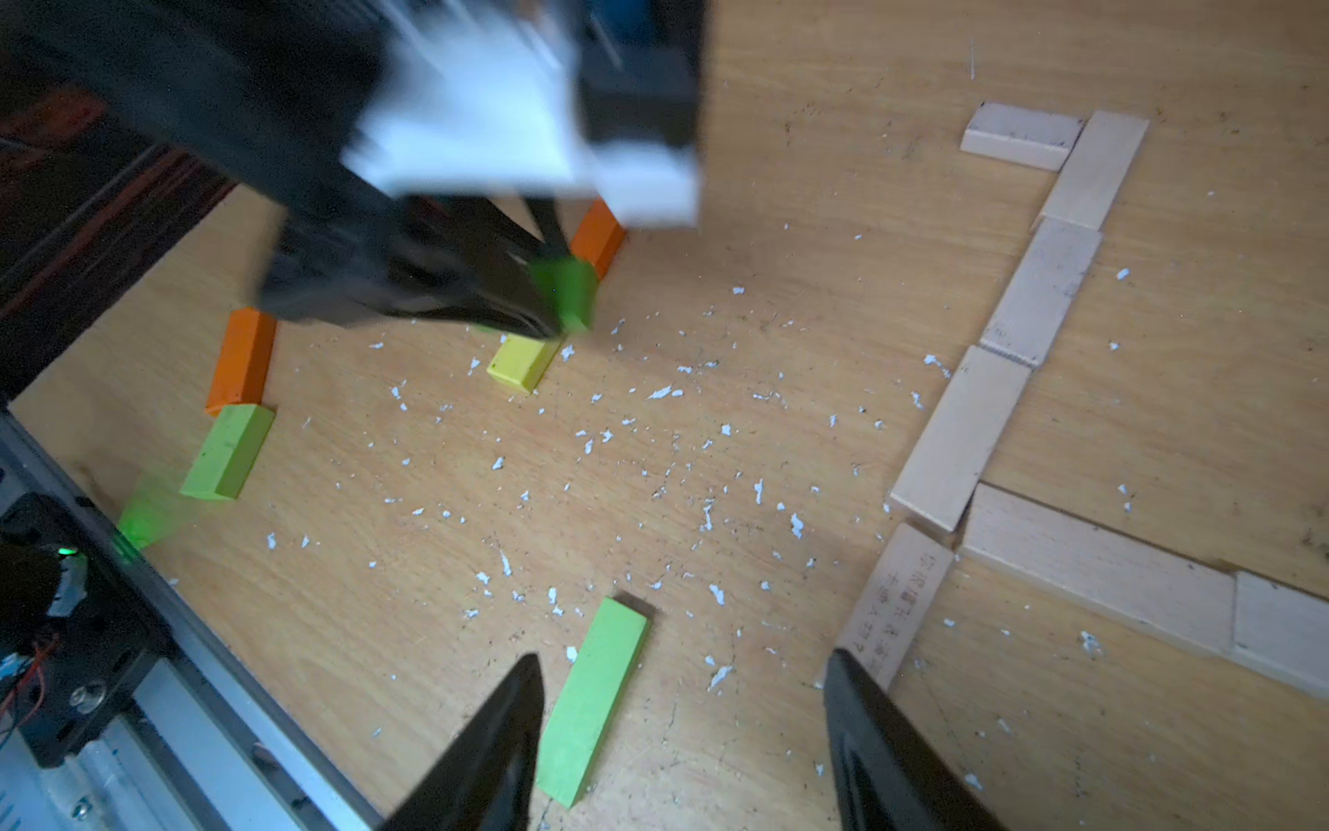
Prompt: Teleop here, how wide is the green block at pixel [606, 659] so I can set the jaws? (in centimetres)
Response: 2.4 centimetres.

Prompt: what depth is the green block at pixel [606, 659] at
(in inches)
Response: 8.4 inches.

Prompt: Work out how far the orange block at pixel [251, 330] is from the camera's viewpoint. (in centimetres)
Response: 35.7 centimetres.

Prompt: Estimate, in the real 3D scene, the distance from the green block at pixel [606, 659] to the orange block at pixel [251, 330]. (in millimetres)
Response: 367 millimetres.

